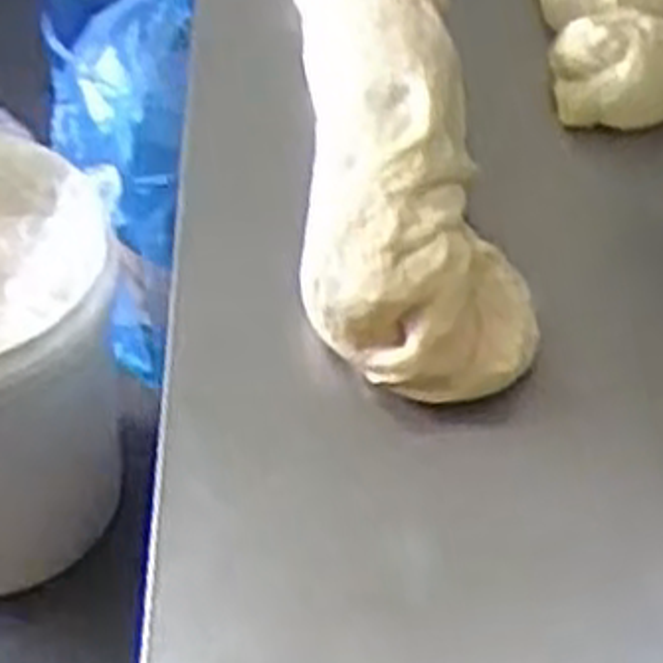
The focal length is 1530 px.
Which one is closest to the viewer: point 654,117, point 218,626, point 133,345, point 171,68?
point 218,626

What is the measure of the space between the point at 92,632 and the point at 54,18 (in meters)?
0.660

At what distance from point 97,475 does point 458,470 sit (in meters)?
0.810

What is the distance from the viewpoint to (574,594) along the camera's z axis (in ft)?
1.921

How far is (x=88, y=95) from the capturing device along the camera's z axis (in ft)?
4.790

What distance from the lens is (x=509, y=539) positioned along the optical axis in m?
0.607

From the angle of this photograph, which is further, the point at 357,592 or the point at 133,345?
the point at 133,345

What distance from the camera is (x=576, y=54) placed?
0.759 metres

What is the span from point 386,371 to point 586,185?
0.215 meters

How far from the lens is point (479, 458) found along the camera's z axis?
63.3 centimetres

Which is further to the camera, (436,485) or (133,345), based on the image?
(133,345)

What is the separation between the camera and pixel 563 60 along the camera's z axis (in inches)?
29.73

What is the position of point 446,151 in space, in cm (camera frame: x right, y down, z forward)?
(5.1, -8.0, 68.0)

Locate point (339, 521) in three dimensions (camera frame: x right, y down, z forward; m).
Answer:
(0.003, 0.077, 0.621)

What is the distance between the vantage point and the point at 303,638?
59.2 centimetres

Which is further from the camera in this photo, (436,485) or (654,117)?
(654,117)

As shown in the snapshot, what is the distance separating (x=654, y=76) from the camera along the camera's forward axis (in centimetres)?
75.9

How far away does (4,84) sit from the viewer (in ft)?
5.702

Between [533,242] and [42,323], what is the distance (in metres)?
0.573

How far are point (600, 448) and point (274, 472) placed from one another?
135 millimetres

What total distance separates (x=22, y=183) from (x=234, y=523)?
786mm

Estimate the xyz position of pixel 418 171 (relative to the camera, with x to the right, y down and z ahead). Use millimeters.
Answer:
(38, -70, 666)

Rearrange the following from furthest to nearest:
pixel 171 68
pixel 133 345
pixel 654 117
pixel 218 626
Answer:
1. pixel 133 345
2. pixel 171 68
3. pixel 654 117
4. pixel 218 626
